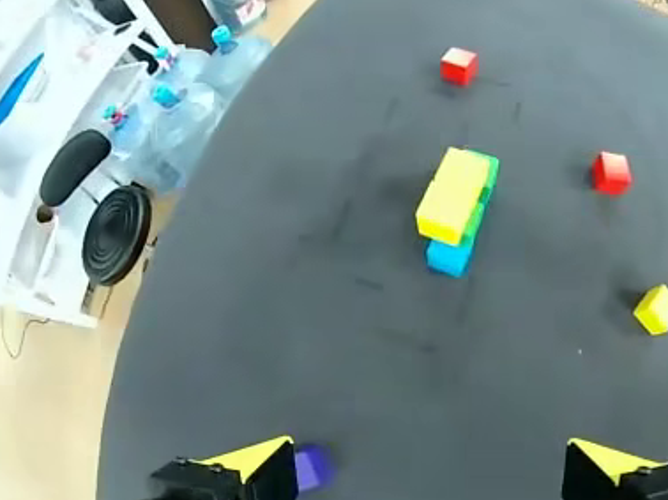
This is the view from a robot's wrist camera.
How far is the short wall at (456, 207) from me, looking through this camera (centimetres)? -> 23.5 centimetres.
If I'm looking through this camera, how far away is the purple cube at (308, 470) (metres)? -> 0.256 metres.
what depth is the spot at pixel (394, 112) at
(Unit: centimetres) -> 38.6 centimetres.
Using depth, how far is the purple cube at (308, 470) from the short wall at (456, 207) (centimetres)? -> 22.7 centimetres.
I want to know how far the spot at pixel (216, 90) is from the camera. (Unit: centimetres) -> 114.2 centimetres.
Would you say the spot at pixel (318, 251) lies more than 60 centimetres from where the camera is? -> No.
